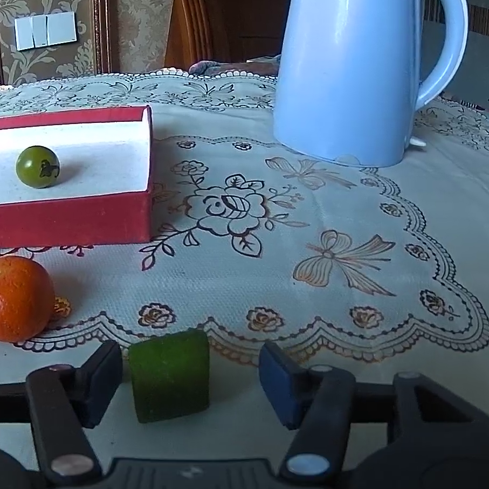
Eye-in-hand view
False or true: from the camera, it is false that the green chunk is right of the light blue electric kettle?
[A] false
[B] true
[B] true
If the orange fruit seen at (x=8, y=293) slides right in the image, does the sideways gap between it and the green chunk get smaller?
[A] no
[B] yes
[B] yes
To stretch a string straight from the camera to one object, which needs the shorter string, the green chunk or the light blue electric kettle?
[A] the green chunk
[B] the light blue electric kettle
[A] the green chunk
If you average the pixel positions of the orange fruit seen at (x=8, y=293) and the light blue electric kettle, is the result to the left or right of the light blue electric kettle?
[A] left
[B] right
[A] left
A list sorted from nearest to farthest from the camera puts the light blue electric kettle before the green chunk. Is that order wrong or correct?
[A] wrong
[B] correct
[A] wrong
